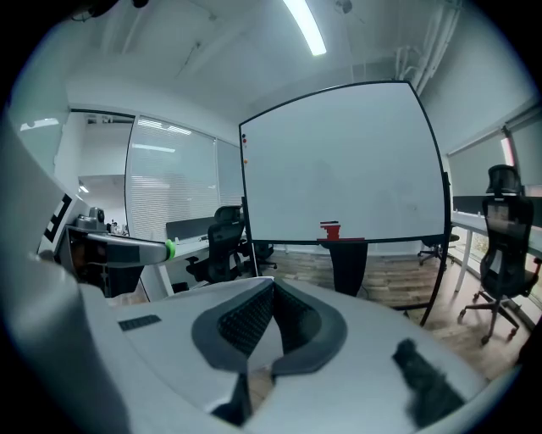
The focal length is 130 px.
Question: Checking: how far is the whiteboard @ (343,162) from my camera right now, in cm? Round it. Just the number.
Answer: 58

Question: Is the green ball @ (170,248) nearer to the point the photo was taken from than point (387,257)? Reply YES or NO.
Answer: YES

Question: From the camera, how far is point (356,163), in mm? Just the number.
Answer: 545

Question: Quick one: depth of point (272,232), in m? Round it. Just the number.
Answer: 0.82

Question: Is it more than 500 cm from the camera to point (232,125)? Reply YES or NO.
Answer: NO

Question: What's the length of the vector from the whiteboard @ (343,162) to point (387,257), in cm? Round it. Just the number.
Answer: 234

